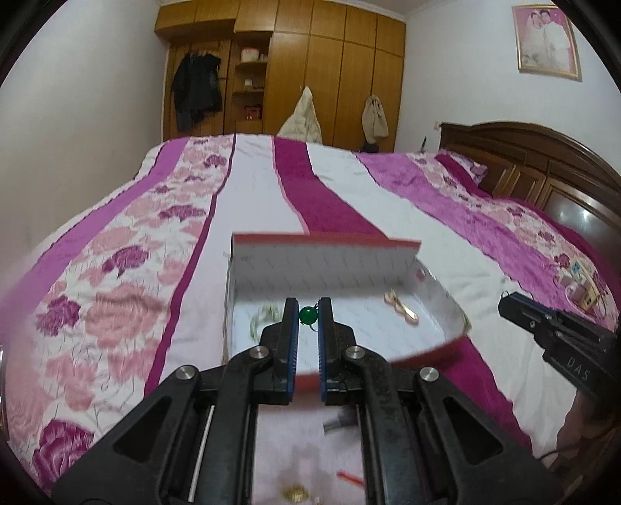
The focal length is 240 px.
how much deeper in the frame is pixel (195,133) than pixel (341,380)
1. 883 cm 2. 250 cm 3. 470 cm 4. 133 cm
2
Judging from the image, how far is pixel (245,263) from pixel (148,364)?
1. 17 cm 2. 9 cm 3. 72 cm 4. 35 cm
1
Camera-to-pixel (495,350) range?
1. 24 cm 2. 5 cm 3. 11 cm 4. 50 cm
1
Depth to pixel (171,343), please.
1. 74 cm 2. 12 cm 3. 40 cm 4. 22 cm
4
